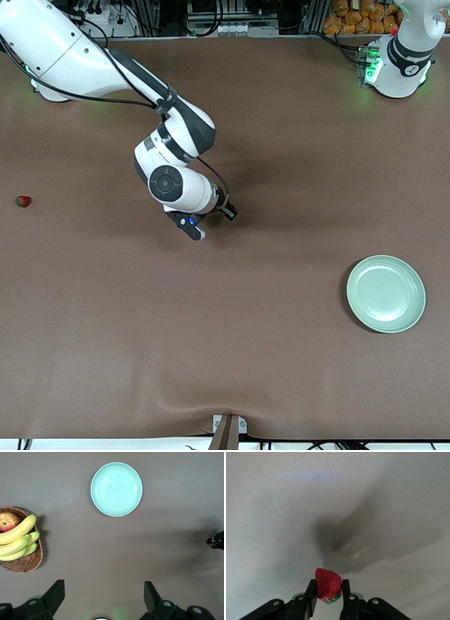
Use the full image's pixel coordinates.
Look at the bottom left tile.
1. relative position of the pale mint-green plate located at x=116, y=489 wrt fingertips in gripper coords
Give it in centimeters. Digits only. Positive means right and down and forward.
[2.4, -21.9, 39.2]
